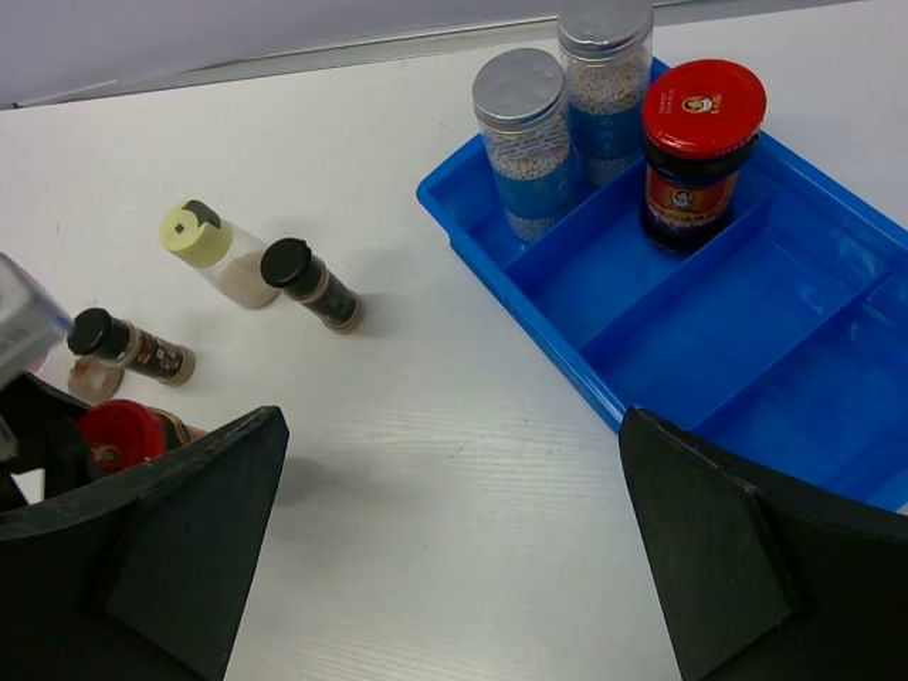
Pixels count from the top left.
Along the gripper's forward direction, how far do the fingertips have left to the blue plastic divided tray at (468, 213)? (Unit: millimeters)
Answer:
301 mm
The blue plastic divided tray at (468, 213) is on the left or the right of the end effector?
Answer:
right
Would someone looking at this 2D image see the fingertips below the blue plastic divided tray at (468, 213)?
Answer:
yes
